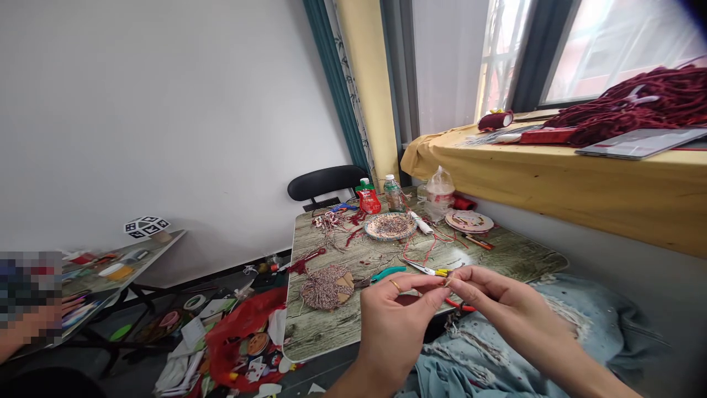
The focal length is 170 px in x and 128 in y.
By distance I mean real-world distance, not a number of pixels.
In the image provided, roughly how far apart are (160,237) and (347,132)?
1.33 metres

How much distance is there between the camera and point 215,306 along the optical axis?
3.808 feet

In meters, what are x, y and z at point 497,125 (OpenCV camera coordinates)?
(0.536, -0.368, 0.651)

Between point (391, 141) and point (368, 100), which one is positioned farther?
point (391, 141)

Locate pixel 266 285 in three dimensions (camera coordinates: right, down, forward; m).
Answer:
(-0.571, 0.751, 1.146)

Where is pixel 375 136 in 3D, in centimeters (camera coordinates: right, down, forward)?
(9.7, -37.0, 77.5)

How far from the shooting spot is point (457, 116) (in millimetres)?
747

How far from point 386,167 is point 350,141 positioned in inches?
11.51

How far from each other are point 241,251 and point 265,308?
0.78 m

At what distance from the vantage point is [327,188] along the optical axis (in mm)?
1146

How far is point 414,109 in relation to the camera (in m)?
0.70

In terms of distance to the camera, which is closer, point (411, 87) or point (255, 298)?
point (411, 87)

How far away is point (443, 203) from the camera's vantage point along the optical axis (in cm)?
63.7

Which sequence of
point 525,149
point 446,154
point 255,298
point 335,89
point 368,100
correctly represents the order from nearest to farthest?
point 525,149 → point 446,154 → point 368,100 → point 335,89 → point 255,298

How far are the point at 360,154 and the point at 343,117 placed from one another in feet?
0.82

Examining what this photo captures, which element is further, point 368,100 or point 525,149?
point 368,100

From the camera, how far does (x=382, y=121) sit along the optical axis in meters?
0.73

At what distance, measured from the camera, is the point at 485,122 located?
66.3 cm

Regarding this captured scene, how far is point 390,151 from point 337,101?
407 millimetres

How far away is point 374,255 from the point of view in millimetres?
543

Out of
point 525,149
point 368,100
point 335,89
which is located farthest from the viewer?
point 335,89

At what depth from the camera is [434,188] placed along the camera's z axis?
628 millimetres

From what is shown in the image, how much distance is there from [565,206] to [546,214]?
0.05 m
